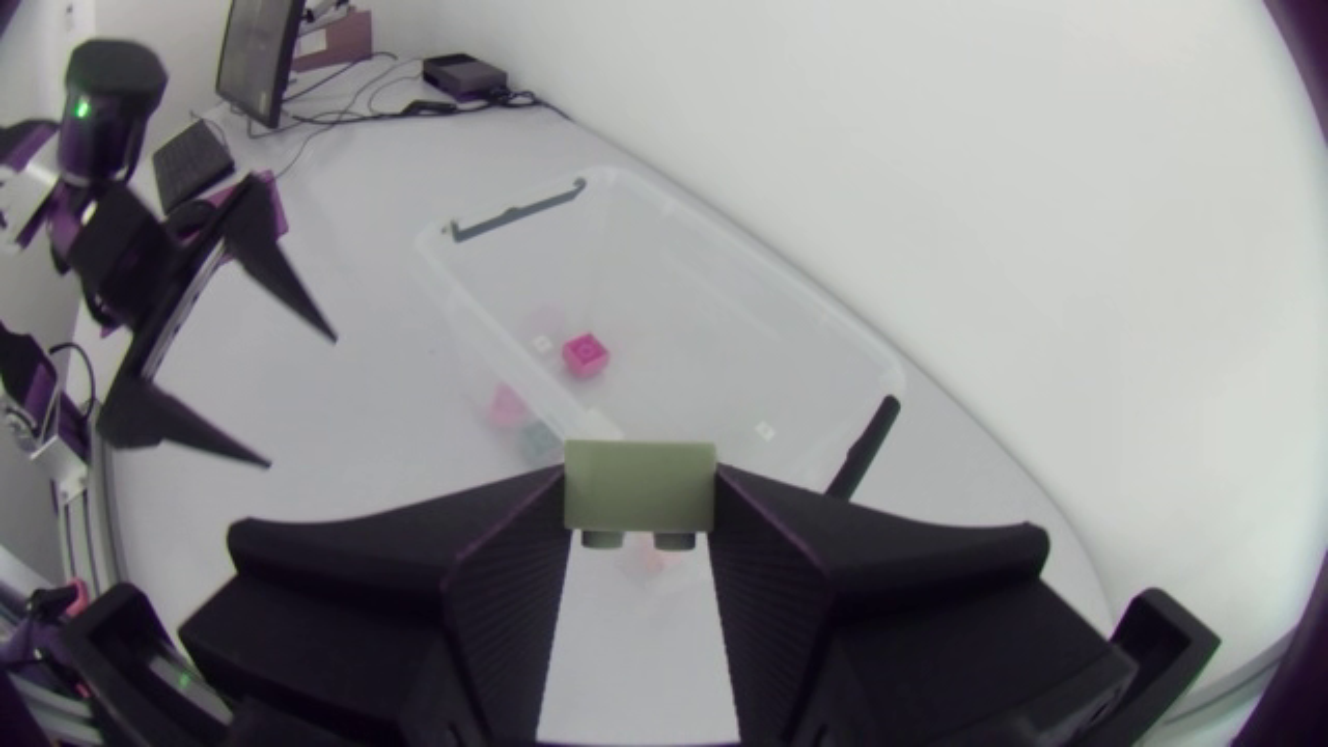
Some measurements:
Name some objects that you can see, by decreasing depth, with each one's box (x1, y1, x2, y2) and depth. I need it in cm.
1. clear plastic bin: [417, 168, 905, 490]; 44.1 cm
2. pink toy block: [562, 334, 610, 378]; 42.7 cm
3. pink toy block: [488, 384, 529, 427]; 40.0 cm

